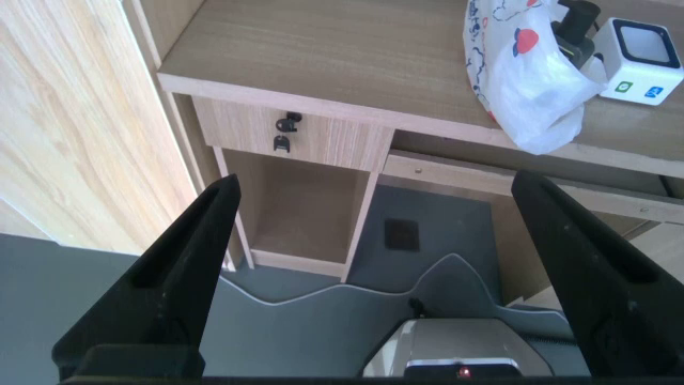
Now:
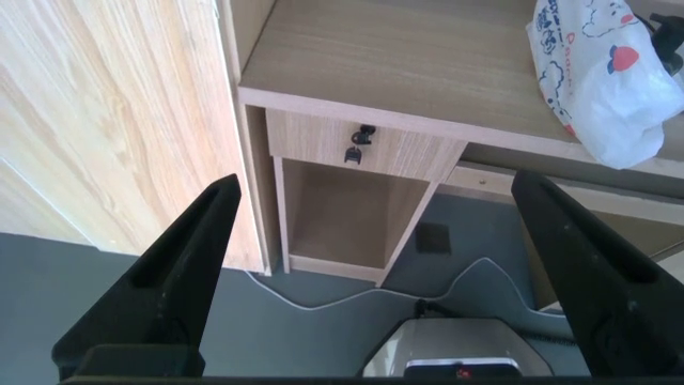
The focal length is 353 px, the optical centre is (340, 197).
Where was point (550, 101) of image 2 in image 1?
[475, 87]
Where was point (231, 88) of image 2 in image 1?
[151, 74]
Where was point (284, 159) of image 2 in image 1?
[224, 150]
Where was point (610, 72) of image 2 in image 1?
[515, 54]
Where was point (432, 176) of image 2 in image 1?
[367, 166]
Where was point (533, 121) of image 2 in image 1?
[457, 107]
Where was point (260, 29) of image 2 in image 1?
[187, 17]
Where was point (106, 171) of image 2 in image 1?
[48, 162]
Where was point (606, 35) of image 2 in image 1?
[512, 19]
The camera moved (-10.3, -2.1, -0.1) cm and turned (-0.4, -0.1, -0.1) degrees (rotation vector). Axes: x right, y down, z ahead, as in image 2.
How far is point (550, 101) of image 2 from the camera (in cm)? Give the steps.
Match in image 1: (475, 87)
Lens distortion: small
Without the rotation = (475, 87) rotated by (0.4, 0.1, 0.1) degrees = (476, 84)
Parallax in x = 476 - 550 = -74 px
Pixels from centre = 476 - 340 = 136 px
Depth = (focal length * move right - pixels from centre * move ahead) / parallax = (353 * (-10.3) - 136 * (-0.1)) / (-74) = (-3635.9 - (-13.6)) / (-74) = -3622.3 / (-74) = 49.0 cm
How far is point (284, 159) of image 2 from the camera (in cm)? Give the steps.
Match in image 1: (224, 150)
Lens distortion: small
Without the rotation = (224, 150) rotated by (0.4, 0.1, 0.1) degrees = (225, 147)
Parallax in x = 225 - 284 = -59 px
Pixels from centre = 225 - 340 = -115 px
Depth = (focal length * move right - pixels from centre * move ahead) / parallax = (353 * (-10.3) - (-115) * (-0.1)) / (-59) = (-3635.9 - 11.5) / (-59) = -3647.4 / (-59) = 61.8 cm
